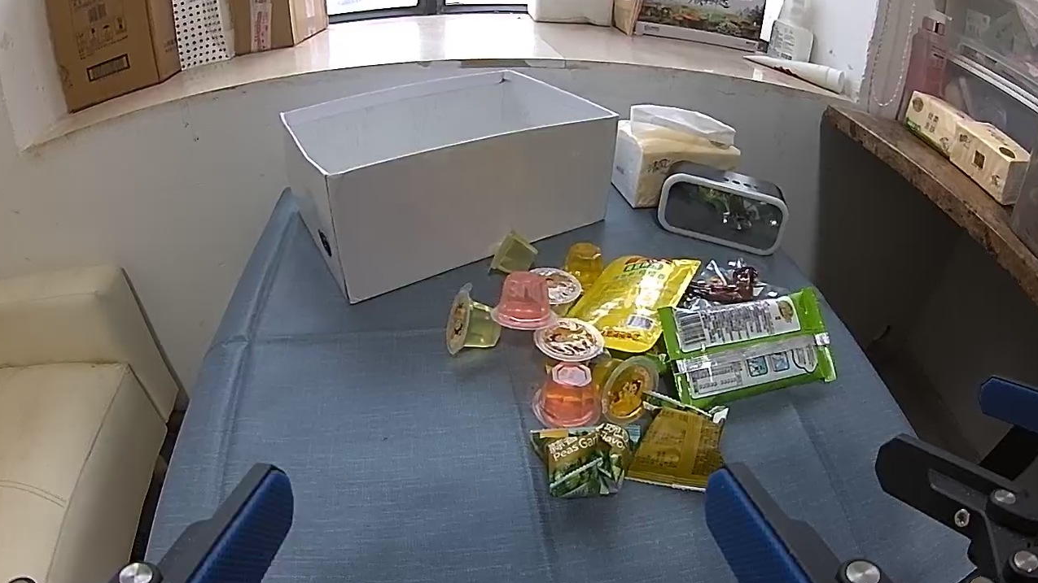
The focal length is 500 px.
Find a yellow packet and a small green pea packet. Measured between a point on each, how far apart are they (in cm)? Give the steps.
Yellow packet: pixel (635, 293), depth ≈ 37.7 cm
Small green pea packet: pixel (582, 461), depth ≈ 27.3 cm
Difference in the image plane ≈ 11.6 cm
Depth difference = 37.7 - 27.3 = 10.4 cm
Total distance = sqrt(difference in the image plane^2 + depth difference^2) = sqrt(11.6^2 + 10.4^2) = 15.6 cm
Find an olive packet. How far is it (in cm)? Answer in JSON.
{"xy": [677, 449], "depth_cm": 28.6}
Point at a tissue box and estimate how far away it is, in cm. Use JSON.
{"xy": [667, 150], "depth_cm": 50.1}
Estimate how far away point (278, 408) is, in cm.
32.6
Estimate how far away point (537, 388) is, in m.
0.348
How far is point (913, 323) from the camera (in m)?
1.061
